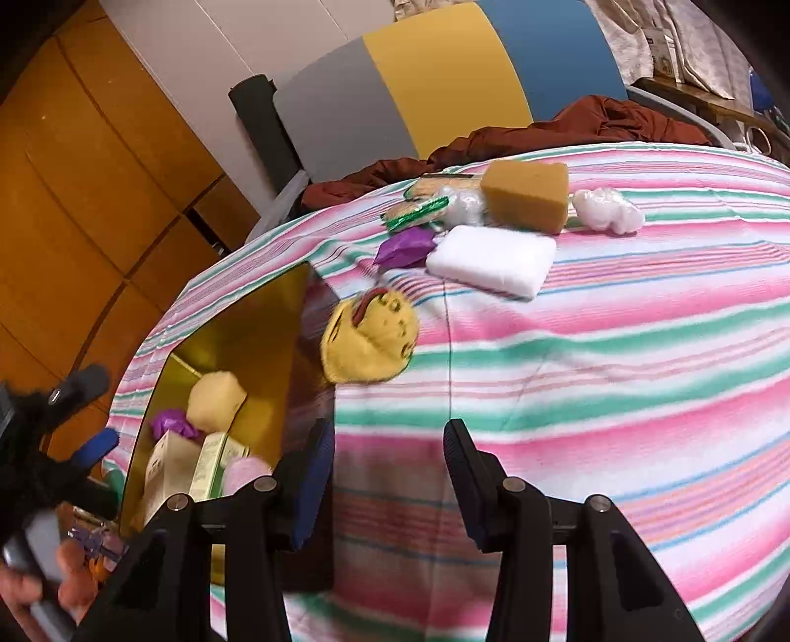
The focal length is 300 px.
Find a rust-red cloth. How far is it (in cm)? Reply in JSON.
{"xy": [567, 123], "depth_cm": 37.4}
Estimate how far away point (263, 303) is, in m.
0.313
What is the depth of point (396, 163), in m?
0.480
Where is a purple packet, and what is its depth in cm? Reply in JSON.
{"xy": [403, 246], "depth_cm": 24.7}
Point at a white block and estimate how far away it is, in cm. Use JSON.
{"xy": [493, 260], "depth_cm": 20.8}
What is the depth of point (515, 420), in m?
0.159
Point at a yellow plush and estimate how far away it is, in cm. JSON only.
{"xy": [371, 340], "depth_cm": 19.7}
